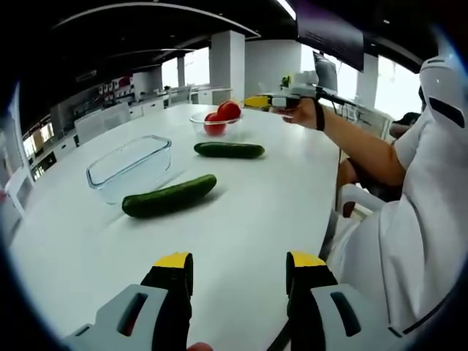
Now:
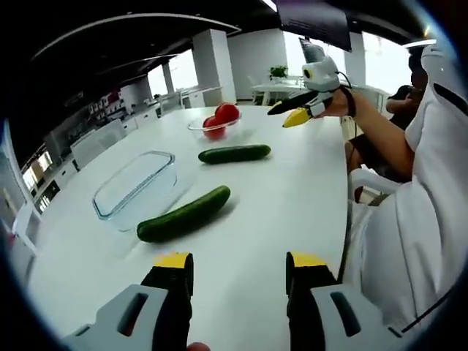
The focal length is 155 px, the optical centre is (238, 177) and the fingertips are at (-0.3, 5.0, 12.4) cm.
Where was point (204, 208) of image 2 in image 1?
[189, 191]
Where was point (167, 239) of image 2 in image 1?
[150, 216]
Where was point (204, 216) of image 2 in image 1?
[188, 199]
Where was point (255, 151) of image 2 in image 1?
[250, 150]
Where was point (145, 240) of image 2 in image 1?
[129, 214]
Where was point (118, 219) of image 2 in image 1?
[108, 192]
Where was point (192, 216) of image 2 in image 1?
[177, 197]
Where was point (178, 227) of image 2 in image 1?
[163, 206]
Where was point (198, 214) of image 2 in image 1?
[182, 196]
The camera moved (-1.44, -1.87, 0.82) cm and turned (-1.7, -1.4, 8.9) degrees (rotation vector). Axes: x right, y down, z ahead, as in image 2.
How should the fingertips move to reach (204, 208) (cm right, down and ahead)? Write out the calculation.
In image 1: (189, 191)
Lens distortion: small
With the camera's turn undone = (189, 191) rotated by (1.7, 1.4, -8.9) degrees = (196, 193)
Parallax in y = 193 − 208 = -15 px
Pixels from centre = 193 − 177 = 16 px
Depth = (focal length × move down − pixels from centre × move ahead) ÷ parallax = (155 × (-1.87) − 16 × 0.82) ÷ (-15) = (-289.85 − 13.12) ÷ (-15) = -302.97 ÷ (-15) = 20.2 cm
Right of the camera ≈ -4.6 cm
Down from the camera ≈ 4.1 cm
From the fingertips = (right, down, depth) − fingertips = (-4.6, 4.1, 20.2) − (-0.3, 5.0, 12.4) = (-4.3, -0.9, 7.8) cm
Would closing now pinch that exact spot? no
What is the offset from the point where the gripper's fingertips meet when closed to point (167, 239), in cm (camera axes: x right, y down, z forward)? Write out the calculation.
In image 1: (150, 216)
Lens distortion: large, but it mostly cancels out here
With the camera's turn undone = (150, 216) rotated by (1.7, 1.4, -8.9) degrees = (162, 223)
Parallax in y = 223 − 239 = -16 px
Pixels from centre = 223 − 177 = 46 px
Depth = (focal length × move down − pixels from centre × move ahead) ÷ parallax = (155 × (-1.87) − 46 × 0.82) ÷ (-16) = (-289.85 − 37.72) ÷ (-16) = -327.57 ÷ (-16) = 20.5 cm
Right of the camera ≈ -11.0 cm
Down from the camera ≈ 9.5 cm
From the fingertips = (right, down, depth) − fingertips = (-11.0, 9.5, 20.5) − (-0.3, 5.0, 12.4) = (-10.7, 4.5, 8.1) cm
Would closing now pinch that exact spot? no
